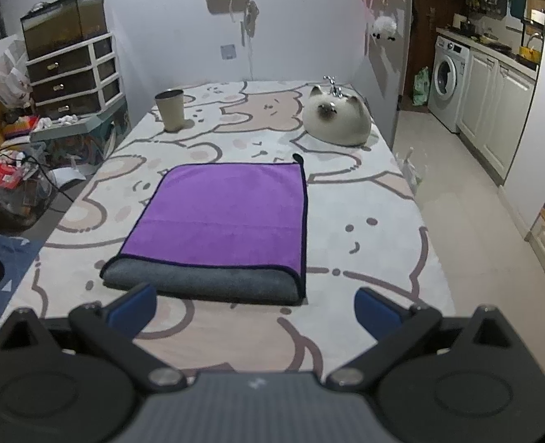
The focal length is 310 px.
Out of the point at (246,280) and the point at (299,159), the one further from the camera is the point at (299,159).
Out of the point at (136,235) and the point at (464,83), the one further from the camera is the point at (464,83).
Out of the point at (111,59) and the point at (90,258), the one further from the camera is the point at (111,59).
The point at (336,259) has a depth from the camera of 45 cm.
